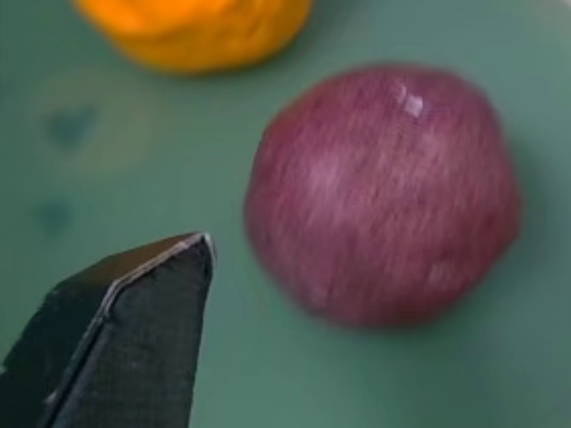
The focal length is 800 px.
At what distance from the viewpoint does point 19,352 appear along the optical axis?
73 mm

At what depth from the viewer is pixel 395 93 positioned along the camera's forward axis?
167 mm

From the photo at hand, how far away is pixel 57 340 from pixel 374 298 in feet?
0.340

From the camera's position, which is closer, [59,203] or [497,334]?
[497,334]

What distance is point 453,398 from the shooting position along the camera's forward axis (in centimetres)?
18.3

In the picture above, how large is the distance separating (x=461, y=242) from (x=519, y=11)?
0.131m

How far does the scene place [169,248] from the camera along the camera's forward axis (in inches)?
3.63

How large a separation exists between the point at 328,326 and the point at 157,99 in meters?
0.095

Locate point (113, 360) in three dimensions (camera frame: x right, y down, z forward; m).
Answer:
(-0.015, 0.013, 0.074)

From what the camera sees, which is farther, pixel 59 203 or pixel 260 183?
pixel 59 203

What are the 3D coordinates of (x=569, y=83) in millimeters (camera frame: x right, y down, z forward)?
(89, -41, 239)

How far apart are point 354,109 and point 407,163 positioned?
17 mm

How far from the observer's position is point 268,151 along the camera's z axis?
177 mm

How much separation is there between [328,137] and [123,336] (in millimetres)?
97

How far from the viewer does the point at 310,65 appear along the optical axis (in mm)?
253

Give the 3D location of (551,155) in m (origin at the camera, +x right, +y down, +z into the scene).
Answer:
(0.077, -0.017, 0.223)

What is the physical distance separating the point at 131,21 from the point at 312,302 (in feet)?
0.319

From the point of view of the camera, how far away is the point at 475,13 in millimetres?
263

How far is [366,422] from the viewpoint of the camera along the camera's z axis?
0.181m

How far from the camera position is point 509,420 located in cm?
17.8

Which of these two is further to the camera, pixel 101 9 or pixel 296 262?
pixel 101 9
